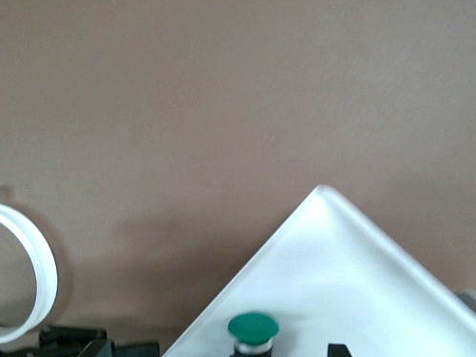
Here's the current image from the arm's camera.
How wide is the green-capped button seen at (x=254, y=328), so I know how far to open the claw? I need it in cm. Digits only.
3.9

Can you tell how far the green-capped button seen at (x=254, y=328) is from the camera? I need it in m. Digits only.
0.286

